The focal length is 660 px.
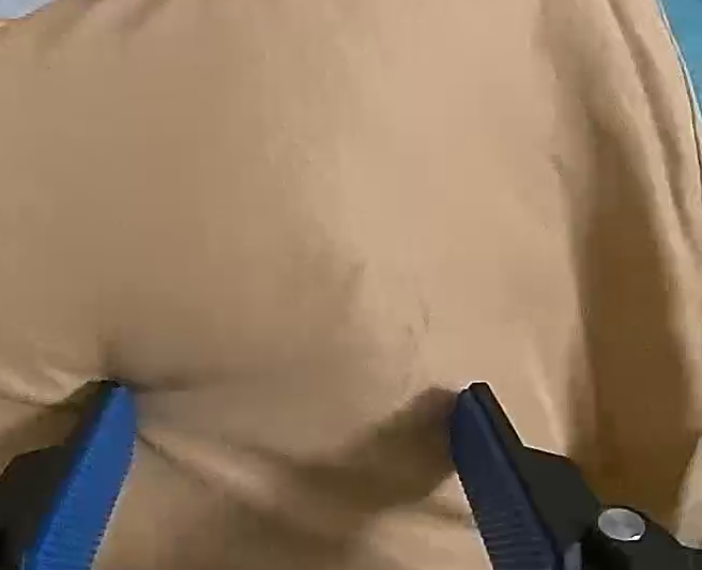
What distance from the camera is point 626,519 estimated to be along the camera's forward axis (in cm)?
8.1

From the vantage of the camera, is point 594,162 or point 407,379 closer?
point 407,379

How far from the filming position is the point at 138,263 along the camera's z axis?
117mm

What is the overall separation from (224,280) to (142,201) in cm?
2.1

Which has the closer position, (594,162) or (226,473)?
(226,473)

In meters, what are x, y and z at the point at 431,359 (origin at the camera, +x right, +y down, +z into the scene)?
(0.017, 0.015, 0.134)

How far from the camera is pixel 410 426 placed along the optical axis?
0.438 feet

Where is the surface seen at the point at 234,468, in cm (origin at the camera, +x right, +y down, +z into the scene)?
(-2.3, 3.8, 12.9)

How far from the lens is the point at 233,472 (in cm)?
12.9

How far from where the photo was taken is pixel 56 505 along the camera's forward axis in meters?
0.079

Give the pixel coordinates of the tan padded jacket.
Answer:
(272, 202)

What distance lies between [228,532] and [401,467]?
0.038 metres

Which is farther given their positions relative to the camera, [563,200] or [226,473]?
[563,200]

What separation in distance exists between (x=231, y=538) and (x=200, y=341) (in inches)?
1.69

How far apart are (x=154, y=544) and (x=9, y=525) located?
0.055 metres

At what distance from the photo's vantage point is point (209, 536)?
0.127 meters

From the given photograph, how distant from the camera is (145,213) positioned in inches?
4.57

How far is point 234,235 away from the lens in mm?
119
